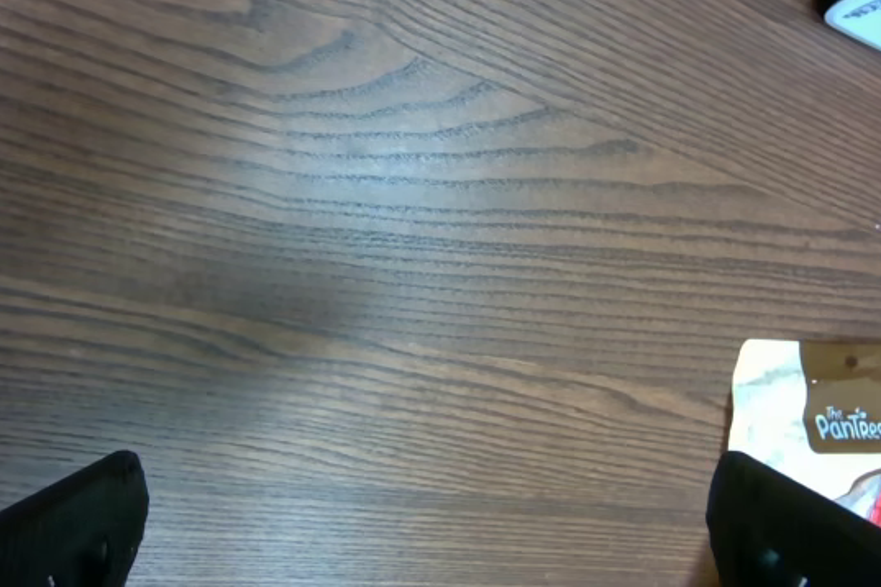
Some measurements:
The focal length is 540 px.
Question: Quick one: lateral offset from the jaws to the packet? A rough figure will do.
Answer: Right: 254 mm

Question: In the direction the gripper is pointing, how far off is the packet? A rough figure will do.
Answer: Approximately 190 mm

